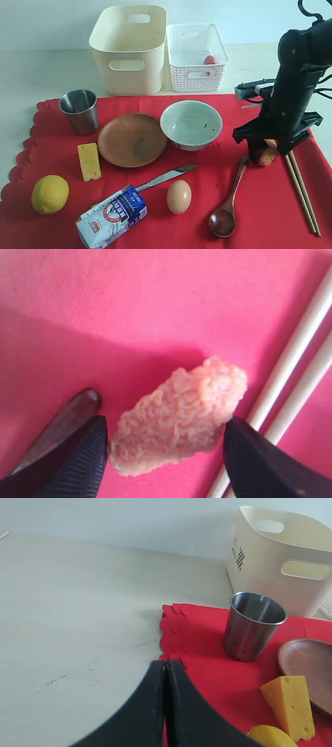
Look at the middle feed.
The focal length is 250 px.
Teleop check — nudging the hand 0.02 m forward, would it still be short of the spoon handle at [62, 426]? Reply YES or NO.
NO.
Break down the path from the hand to the chopsticks at [288, 360] into its three gripper-frame parts. (Unit: meters)
Right by 0.052 m, up by 0.036 m and forward by 0.004 m.
How far must I translate sideways so my jaws align with the spoon handle at [62, 426]? (Unit: meters)
Left by 0.052 m.
